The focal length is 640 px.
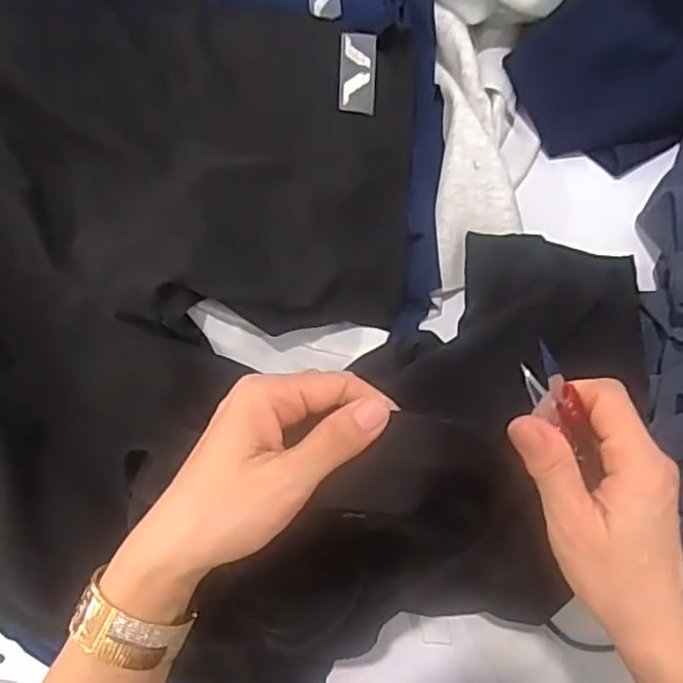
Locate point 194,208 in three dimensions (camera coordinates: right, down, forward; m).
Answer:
(-0.103, -0.084, 0.487)

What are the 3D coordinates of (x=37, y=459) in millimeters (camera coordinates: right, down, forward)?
(-218, 89, 455)

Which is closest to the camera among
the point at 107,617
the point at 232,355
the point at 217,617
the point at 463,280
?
the point at 107,617

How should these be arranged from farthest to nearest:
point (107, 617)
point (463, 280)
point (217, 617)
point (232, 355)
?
point (463, 280) → point (232, 355) → point (217, 617) → point (107, 617)

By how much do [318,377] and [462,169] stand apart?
1.035ft

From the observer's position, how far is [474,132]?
0.55 m

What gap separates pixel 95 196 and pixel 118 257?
0.197 feet

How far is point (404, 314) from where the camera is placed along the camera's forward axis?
1.722ft

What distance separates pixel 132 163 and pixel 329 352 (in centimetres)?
20.0

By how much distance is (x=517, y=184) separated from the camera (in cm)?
58.7

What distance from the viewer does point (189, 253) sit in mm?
463

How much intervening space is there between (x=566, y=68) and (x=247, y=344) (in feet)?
1.13

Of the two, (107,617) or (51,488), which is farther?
(51,488)

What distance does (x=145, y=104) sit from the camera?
545 mm

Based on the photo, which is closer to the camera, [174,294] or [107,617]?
[107,617]

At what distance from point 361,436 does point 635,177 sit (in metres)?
0.42

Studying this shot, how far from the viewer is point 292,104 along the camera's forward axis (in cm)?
54.7

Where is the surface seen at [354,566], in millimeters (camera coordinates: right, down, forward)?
(8, 152, 404)

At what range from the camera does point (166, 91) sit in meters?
0.55

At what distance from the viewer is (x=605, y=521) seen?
10.65 inches

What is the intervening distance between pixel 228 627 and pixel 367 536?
0.12 metres

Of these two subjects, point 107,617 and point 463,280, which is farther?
point 463,280

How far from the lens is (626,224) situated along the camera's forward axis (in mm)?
569
